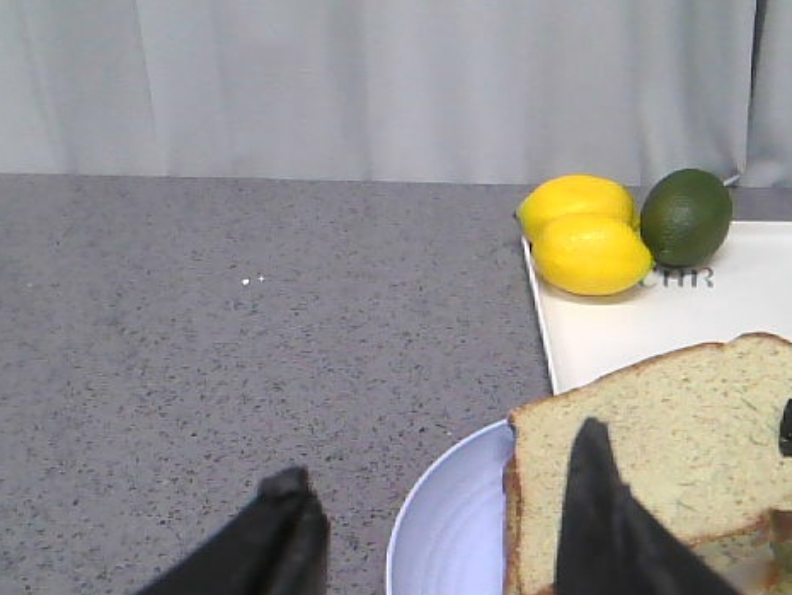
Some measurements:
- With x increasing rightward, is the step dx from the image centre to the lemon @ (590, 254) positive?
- yes
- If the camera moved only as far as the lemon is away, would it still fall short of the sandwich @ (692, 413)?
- no
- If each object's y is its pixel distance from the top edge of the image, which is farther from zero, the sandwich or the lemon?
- the sandwich
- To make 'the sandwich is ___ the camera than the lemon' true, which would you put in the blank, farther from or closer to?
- closer to
